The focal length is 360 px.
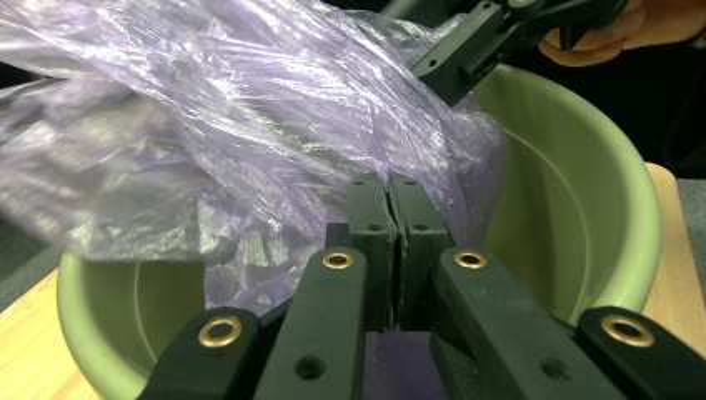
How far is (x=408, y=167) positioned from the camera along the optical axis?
0.111 metres

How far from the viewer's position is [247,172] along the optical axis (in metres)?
0.114

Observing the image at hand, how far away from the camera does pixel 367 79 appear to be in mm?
127

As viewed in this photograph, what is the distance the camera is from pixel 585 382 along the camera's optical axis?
43 mm

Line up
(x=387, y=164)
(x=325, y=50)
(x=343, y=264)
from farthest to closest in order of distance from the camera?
(x=325, y=50), (x=387, y=164), (x=343, y=264)

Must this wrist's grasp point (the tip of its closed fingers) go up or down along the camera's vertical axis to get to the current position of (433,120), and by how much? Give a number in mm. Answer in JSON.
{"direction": "up", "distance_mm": 29}

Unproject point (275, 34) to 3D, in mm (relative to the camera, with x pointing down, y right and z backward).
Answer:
(-66, -31, -143)

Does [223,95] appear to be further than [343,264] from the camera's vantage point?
Yes

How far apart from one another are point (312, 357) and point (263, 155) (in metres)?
0.076

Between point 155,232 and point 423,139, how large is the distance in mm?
92

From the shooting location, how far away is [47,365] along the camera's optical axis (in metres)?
0.320

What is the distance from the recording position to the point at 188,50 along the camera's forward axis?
0.436 ft

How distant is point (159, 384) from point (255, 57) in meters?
0.116

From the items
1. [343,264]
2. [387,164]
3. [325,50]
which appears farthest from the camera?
[325,50]

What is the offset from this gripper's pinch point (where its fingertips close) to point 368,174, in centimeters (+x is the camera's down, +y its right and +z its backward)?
(-1.0, -0.5, 0.4)

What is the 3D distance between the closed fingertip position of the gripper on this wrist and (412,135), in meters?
0.025

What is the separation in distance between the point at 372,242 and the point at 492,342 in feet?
0.118

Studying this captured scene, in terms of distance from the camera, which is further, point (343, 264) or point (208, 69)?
point (208, 69)

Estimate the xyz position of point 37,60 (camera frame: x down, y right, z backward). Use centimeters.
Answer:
(-4.6, -10.5, -11.9)

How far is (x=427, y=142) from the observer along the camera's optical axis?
0.383 ft

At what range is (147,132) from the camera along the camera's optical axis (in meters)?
0.117

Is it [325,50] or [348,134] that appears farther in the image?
[325,50]

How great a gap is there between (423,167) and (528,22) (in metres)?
0.070

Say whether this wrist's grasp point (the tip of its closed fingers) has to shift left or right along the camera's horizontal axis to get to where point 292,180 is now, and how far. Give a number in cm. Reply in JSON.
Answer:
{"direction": "left", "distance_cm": 2.9}

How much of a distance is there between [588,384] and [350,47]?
12.9 centimetres

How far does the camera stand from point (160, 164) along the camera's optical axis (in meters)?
0.117

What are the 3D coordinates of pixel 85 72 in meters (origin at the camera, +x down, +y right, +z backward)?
(-0.043, -0.090, -0.120)
